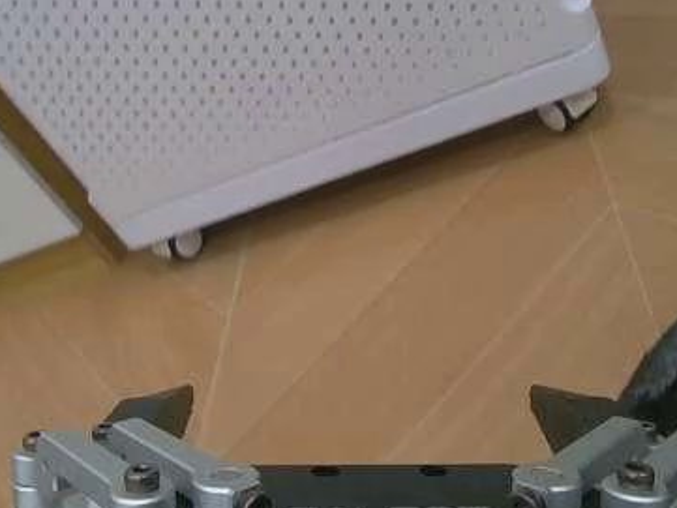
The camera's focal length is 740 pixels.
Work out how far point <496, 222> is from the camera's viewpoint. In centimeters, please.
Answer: 71.5
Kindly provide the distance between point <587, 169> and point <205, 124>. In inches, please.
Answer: 14.8
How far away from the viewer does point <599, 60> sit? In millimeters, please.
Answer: 682
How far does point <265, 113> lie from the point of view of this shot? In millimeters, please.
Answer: 724
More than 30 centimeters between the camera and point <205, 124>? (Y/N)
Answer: Y
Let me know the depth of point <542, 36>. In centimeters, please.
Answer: 66.1
